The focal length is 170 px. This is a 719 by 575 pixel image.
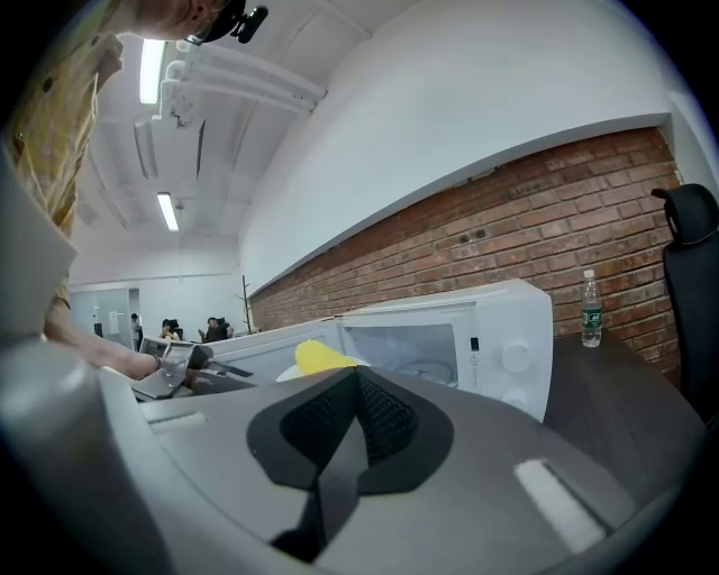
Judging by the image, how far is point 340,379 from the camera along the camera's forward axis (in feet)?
0.293

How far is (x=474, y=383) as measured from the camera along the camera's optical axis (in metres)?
0.222

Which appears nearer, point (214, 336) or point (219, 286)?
point (214, 336)

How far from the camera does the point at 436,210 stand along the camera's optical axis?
27.40 inches

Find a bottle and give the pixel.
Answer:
[590,310]

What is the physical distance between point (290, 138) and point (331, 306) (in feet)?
6.196

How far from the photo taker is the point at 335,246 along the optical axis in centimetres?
122.1

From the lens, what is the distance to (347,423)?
0.294 ft

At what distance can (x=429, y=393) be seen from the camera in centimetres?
7.1

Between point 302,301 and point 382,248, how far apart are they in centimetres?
108.1

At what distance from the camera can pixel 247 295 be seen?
305.5cm

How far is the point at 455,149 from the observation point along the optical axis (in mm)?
492

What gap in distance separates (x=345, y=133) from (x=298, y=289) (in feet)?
4.696

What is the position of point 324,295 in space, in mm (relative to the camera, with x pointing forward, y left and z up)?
(1383, 300, -90)

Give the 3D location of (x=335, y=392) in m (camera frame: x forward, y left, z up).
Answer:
(0.083, 0.014, -0.059)

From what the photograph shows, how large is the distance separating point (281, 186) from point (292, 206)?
45.1 cm

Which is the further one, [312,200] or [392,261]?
[312,200]

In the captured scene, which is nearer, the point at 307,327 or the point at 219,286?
the point at 307,327
